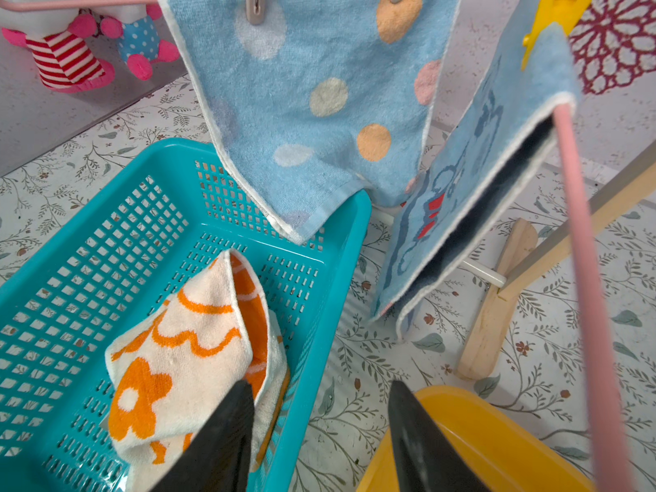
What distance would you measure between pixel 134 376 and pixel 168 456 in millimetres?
70

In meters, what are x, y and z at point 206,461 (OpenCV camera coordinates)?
(-0.028, 0.045, 0.062)

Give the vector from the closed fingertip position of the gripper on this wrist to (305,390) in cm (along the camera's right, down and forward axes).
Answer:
(-1.3, 4.0, 8.6)

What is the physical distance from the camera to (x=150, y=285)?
0.32m

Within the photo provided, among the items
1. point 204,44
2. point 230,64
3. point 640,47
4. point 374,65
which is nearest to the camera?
point 204,44

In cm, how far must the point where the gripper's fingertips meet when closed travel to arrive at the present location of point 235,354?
15.1

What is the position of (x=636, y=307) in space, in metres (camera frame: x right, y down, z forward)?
(0.353, 0.065, 0.328)

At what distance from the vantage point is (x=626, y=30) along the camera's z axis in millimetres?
350

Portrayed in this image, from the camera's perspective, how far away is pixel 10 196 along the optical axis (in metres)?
0.41

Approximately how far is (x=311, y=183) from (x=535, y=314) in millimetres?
289

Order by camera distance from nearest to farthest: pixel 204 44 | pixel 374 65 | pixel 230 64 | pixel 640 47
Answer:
pixel 204 44, pixel 230 64, pixel 374 65, pixel 640 47

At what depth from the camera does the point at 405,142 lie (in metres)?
0.32

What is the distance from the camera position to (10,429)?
0.22 meters

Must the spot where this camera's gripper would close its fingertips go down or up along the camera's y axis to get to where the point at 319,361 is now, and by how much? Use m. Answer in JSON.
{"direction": "down", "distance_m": 0.025}

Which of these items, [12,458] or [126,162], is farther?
[126,162]

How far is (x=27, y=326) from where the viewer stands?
22.2cm

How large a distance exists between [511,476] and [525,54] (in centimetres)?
29.8

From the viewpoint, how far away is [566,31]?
0.480 ft

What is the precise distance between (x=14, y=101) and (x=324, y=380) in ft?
2.23

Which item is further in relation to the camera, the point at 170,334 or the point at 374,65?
the point at 374,65

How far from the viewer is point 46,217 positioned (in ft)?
1.26

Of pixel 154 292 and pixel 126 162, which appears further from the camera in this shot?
pixel 126 162

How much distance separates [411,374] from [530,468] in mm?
104

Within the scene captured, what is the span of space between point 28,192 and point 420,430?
1.992ft

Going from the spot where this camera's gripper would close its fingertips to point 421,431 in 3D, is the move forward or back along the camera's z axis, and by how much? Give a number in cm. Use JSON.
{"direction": "back", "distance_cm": 2.4}

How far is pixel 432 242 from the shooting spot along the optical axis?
0.20 m

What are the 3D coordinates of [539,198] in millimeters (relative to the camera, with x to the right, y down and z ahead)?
(311, -66, 415)
